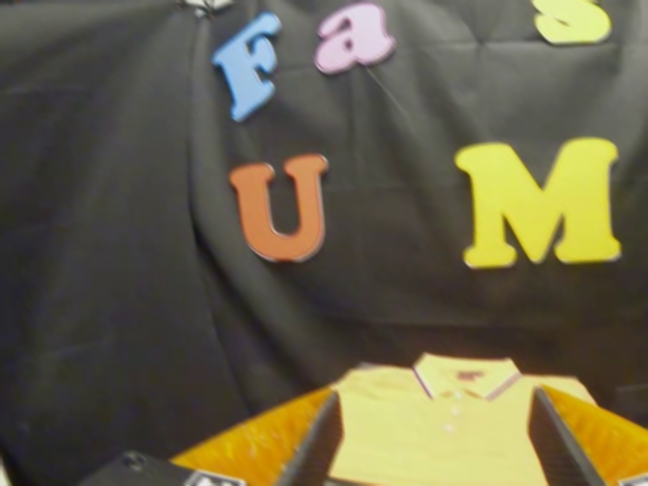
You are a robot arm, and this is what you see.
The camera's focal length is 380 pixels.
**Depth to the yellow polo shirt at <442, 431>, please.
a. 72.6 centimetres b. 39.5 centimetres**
b

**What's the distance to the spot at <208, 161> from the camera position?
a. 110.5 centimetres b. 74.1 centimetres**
a

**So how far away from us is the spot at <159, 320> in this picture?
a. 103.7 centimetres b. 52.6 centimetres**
a

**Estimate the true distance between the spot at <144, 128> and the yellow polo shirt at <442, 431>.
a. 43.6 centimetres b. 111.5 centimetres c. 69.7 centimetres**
b

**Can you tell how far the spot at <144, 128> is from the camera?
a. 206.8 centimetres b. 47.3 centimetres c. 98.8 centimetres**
c

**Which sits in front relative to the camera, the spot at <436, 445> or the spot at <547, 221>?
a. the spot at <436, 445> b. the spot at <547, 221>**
a

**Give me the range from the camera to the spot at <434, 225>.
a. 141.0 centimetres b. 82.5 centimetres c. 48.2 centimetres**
b

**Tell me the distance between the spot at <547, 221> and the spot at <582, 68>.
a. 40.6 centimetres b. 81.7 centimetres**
a

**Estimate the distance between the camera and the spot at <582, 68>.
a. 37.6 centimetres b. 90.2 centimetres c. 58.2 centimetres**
c

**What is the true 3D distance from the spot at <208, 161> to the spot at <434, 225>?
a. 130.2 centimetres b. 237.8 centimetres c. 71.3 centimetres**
c

